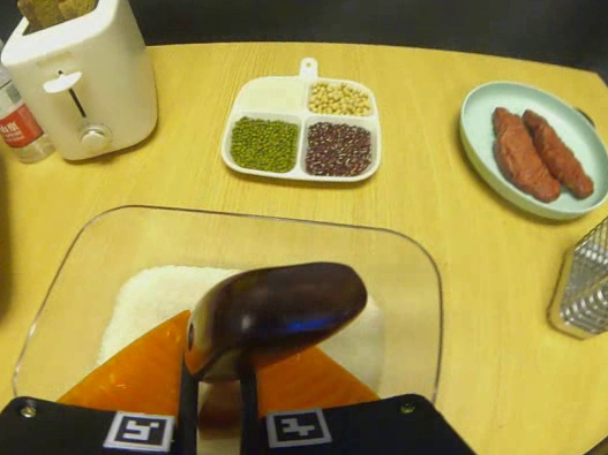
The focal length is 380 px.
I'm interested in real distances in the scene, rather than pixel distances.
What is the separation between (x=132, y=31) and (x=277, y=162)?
9.30 inches

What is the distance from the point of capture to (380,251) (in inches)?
12.19

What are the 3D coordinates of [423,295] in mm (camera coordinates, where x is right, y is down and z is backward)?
(99, 64, -286)

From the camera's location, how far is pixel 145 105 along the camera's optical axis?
345 millimetres

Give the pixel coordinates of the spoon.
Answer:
(275, 309)

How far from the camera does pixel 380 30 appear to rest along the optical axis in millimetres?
525

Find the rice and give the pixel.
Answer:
(156, 297)

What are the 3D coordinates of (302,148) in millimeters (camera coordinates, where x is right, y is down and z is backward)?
(0, -90, -364)

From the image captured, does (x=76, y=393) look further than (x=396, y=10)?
No

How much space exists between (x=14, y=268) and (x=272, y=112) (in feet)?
1.11

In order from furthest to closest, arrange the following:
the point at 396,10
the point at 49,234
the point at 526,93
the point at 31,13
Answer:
the point at 396,10
the point at 526,93
the point at 49,234
the point at 31,13

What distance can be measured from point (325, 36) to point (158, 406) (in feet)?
2.02

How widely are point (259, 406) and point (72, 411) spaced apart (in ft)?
0.16

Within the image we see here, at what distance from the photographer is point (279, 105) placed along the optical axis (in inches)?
15.70

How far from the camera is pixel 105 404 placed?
79mm

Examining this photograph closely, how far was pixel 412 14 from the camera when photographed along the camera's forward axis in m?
0.49

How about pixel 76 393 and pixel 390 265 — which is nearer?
pixel 76 393

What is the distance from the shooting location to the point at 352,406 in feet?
0.28

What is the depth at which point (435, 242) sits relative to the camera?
318 millimetres
